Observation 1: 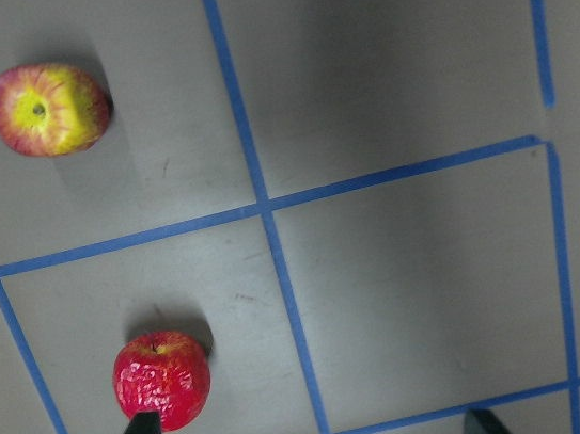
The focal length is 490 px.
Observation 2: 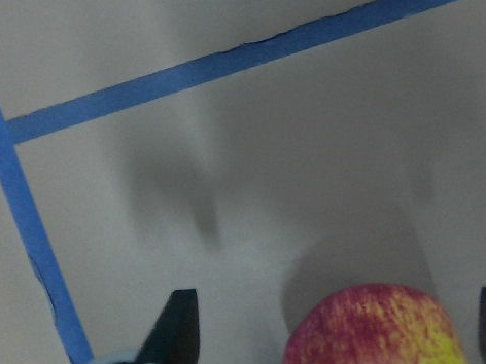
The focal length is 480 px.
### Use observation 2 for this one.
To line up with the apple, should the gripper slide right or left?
Right.

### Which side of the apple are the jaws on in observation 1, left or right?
Right.

